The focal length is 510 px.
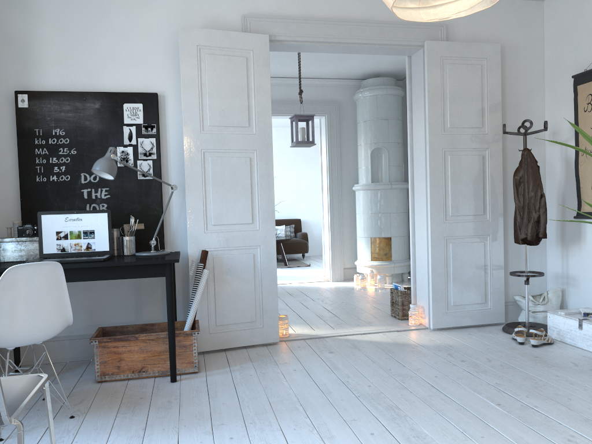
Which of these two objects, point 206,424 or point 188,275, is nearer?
point 206,424

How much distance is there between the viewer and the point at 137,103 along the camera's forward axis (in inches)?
145

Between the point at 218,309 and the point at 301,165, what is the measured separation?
770 centimetres

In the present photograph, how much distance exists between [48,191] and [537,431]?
3305 millimetres

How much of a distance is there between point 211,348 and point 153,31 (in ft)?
7.71

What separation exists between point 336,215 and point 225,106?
145 inches

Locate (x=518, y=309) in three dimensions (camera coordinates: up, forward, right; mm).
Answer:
(-671, 4430, 1921)

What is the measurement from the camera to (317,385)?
3008mm

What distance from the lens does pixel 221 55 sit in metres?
3.72

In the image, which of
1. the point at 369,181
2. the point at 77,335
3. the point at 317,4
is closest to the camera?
the point at 77,335

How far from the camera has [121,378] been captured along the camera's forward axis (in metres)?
3.20

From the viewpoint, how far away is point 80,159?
3.61m

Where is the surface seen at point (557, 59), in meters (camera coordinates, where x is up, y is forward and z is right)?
(1.43, 4.26, 2.18)

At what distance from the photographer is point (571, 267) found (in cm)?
421

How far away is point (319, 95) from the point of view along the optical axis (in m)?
7.12

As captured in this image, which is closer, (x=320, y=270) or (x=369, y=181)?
(x=369, y=181)

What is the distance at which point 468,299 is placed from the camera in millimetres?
4253

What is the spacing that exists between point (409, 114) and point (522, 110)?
962mm

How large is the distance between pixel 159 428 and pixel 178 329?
1.13 meters

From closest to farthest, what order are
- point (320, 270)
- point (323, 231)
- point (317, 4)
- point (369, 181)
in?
point (317, 4) → point (369, 181) → point (323, 231) → point (320, 270)

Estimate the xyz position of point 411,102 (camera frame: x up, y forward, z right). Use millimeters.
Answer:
(1128, 4469, 1011)

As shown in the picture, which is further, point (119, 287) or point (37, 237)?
point (119, 287)

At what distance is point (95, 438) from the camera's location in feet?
7.81
